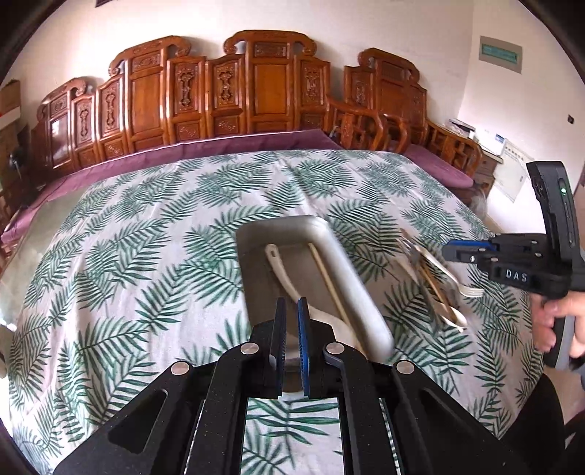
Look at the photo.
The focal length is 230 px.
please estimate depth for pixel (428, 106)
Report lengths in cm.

Maybe 125.7 cm.

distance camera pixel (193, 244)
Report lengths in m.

0.319 m.

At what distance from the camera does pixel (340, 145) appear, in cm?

About 104.9 cm from the camera.

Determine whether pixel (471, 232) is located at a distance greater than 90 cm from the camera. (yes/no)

no

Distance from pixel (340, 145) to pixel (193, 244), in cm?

They're about 97.9 cm apart.

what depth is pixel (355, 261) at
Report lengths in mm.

It's about 318 mm away.

